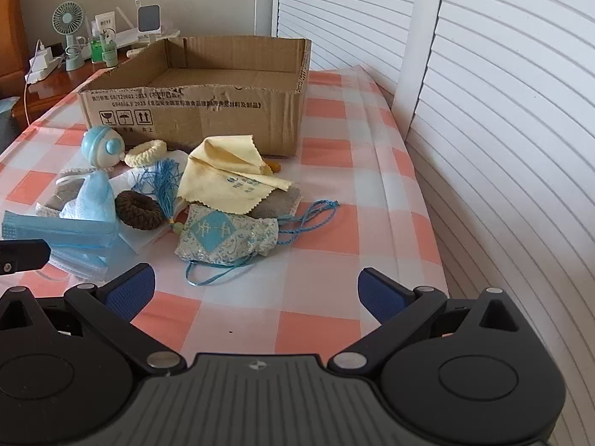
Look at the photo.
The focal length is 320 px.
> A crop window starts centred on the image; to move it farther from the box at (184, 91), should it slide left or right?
Right.
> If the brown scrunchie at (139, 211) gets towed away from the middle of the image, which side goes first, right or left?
Left.
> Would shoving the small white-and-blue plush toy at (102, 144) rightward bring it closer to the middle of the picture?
Yes.
